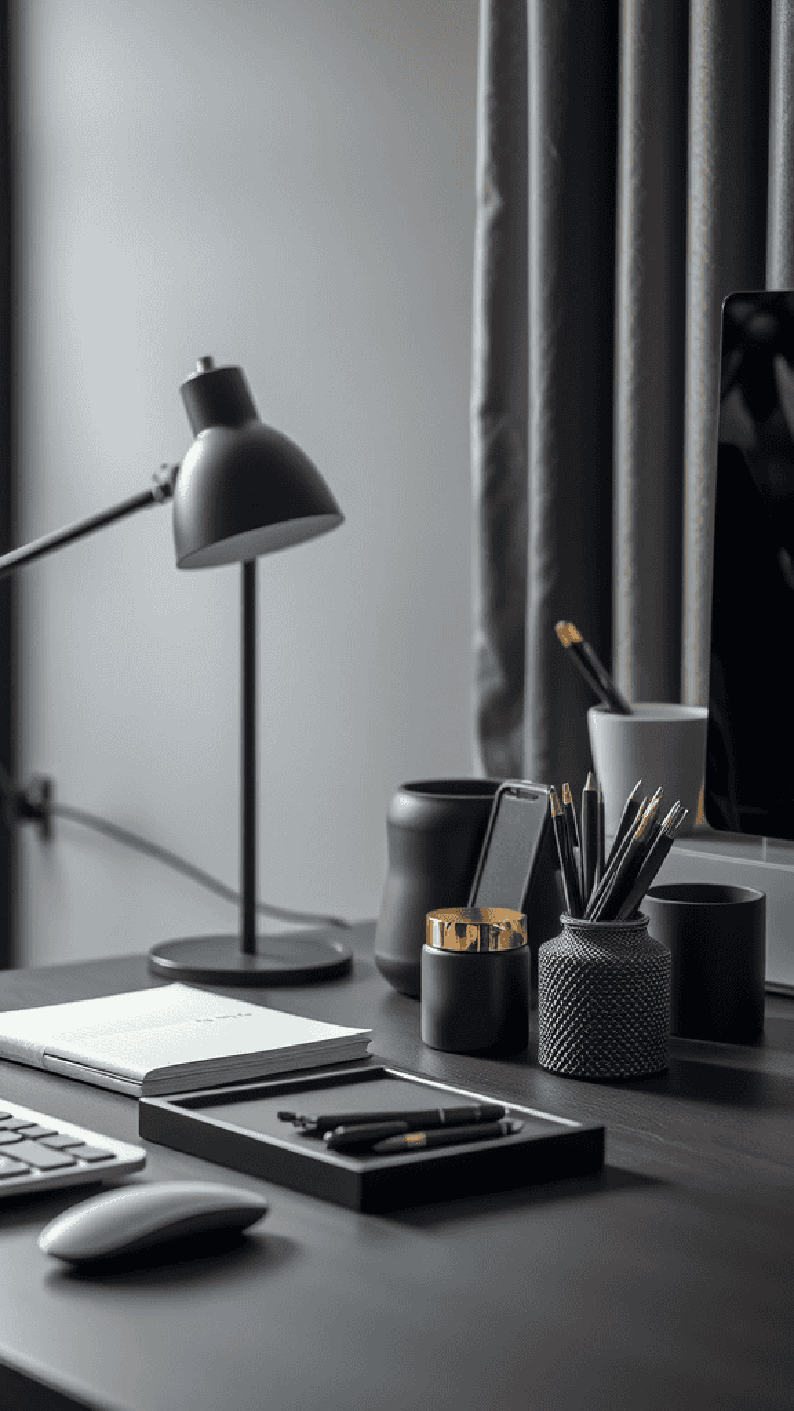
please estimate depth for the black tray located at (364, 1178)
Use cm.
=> 120.8 cm
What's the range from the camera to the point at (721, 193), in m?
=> 1.828 m
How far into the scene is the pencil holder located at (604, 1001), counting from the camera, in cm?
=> 142.1 cm
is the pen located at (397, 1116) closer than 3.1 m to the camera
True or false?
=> true
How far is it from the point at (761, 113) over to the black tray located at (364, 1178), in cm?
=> 95.8 cm
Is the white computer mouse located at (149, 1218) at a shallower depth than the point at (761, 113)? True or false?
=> true
